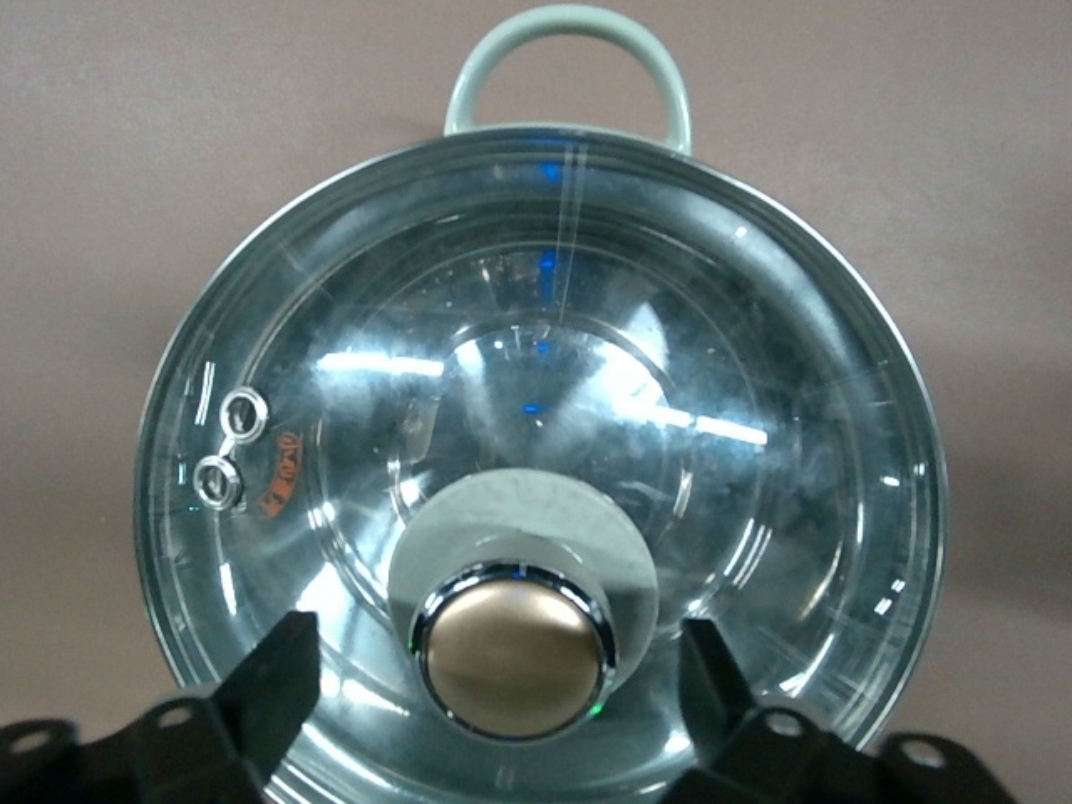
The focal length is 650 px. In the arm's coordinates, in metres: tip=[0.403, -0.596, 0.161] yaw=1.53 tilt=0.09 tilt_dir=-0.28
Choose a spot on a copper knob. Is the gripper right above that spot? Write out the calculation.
Copper knob: pixel (513, 652)
Where the gripper would land: (500, 654)
Offset right in the image ≈ 0.005 m
Offset up in the image ≈ 0.018 m
Image right, in the arm's axes = (cos(yaw), sin(yaw)) = (cos(1.53), sin(1.53)) = (0.041, 0.999)
Image up, in the arm's axes = (-sin(yaw), cos(yaw)) = (-0.999, 0.041)
Move = offset right · image right + offset up · image up = 0.005 · (0.041, 0.999) + 0.018 · (-0.999, 0.041) = (-0.018, 0.006) m
Target = tip + move = (0.403, -0.596) + (-0.018, 0.006) = (0.385, -0.590) m
Distance to move = √((-0.018)² + 0.006²) = 0.019 m
Lined up (within 0.02 m)? 0.019 < 0.02, so yes
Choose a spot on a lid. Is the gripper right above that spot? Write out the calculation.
Lid: pixel (555, 371)
Where the gripper would land: (500, 654)
Offset right in the image ≈ 0.014 m
Offset up in the image ≈ 0.068 m
Image right, in the arm's axes = (cos(yaw), sin(yaw)) = (cos(1.53), sin(1.53)) = (0.041, 0.999)
Image up, in the arm's axes = (-sin(yaw), cos(yaw)) = (-0.999, 0.041)
Move = offset right · image right + offset up · image up = 0.014 · (0.041, 0.999) + 0.068 · (-0.999, 0.041) = (-0.067, 0.017) m
Target = tip + move = (0.403, -0.596) + (-0.067, 0.017) = (0.336, -0.579) m
Distance to move = √((-0.067)² + 0.017²) = 0.069 m
Lined up (within 0.02 m)? 0.069 ≥ 0.02, so no
